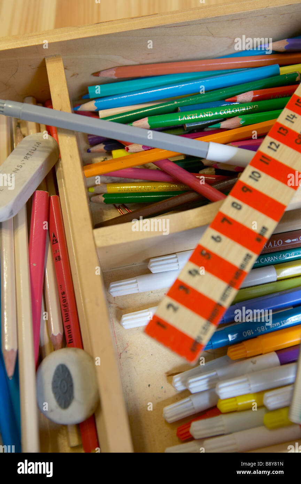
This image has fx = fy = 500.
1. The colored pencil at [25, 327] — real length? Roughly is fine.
179 millimetres
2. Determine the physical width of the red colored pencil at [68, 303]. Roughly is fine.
9 millimetres
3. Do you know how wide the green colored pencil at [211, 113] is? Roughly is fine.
6 millimetres
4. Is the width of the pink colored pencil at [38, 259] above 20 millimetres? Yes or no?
no
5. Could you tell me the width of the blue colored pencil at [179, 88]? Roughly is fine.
6 millimetres
